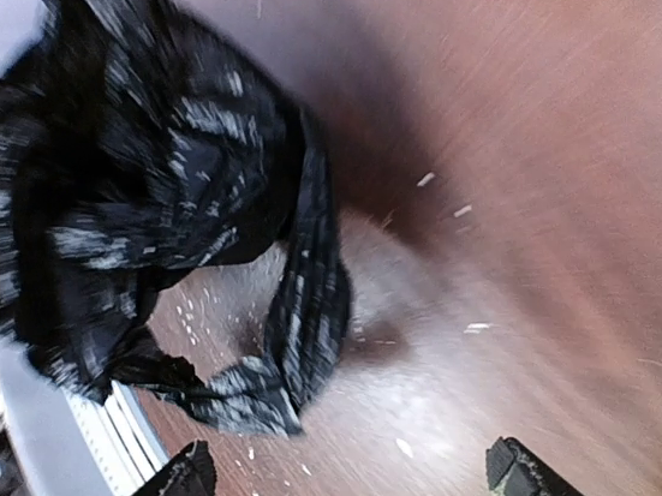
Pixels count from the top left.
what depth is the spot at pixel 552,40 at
Around 14.2 cm
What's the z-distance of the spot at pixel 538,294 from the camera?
Around 14.8 cm
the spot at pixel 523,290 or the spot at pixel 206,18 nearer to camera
The spot at pixel 523,290
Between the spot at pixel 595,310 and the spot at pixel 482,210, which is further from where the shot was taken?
The spot at pixel 482,210
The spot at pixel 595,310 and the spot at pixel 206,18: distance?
Around 29.7 cm
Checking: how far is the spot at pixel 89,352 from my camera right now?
Around 11.2 cm
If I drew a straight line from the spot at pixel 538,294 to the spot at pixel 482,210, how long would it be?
Around 4.2 cm
